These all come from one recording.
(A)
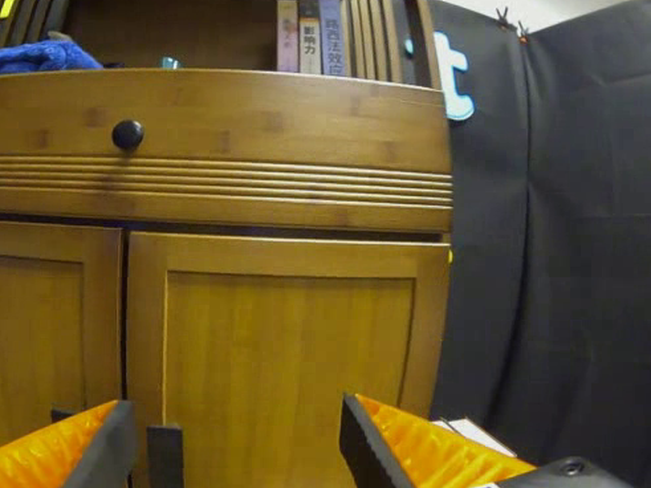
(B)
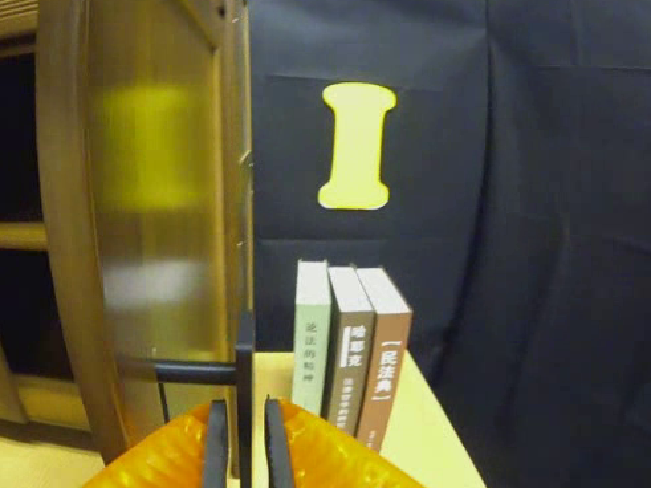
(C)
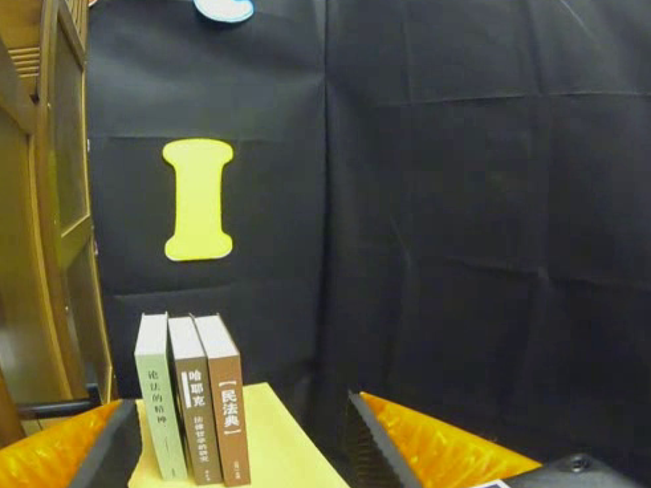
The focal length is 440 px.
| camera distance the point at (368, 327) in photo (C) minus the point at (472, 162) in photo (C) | 0.255 m |
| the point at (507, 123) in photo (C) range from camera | 0.759 m |
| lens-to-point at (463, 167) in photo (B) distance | 1.037 m |
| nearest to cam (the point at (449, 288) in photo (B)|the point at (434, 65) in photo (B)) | the point at (434, 65) in photo (B) |
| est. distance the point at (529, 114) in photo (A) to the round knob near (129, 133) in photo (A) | 1.218 m |
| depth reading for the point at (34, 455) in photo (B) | 0.437 m |
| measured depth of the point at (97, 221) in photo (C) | 0.845 m |
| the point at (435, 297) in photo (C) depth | 0.929 m |
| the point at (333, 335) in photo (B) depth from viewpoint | 0.512 m |
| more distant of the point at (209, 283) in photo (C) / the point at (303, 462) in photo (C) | the point at (209, 283) in photo (C) |
